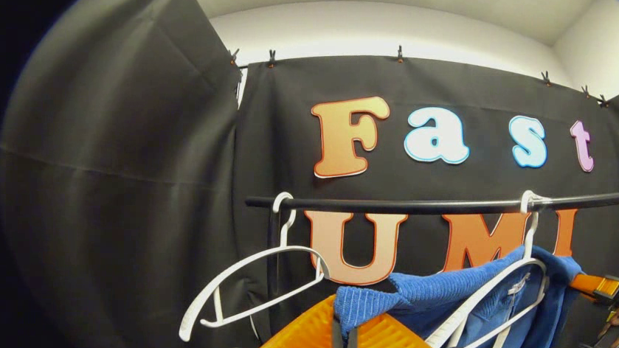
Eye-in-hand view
farther item, point (198, 44) vs point (153, 217): point (198, 44)
farther one between point (434, 229) and point (419, 317): point (434, 229)
straight-line distance point (486, 130) to point (475, 106): 0.112 m
point (475, 106) observed depth: 0.664 m
